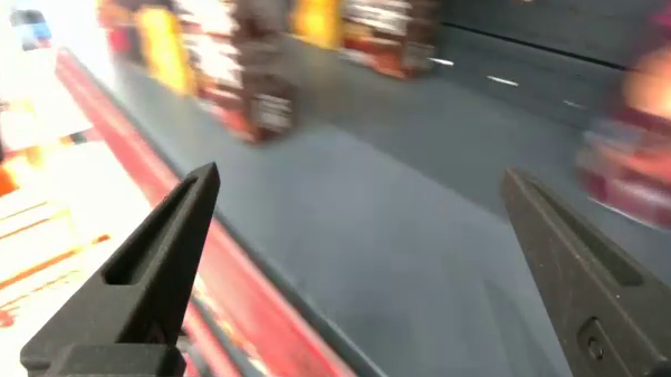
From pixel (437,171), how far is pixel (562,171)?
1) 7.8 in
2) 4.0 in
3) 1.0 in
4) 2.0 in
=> 2
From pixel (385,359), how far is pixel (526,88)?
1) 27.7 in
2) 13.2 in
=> 2
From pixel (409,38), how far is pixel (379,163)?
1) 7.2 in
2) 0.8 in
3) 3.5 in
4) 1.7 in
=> 1
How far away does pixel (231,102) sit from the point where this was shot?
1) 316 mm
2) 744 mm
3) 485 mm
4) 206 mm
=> 1
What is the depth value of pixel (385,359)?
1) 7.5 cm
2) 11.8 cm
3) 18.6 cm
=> 3
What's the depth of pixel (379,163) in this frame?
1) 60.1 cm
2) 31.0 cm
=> 2
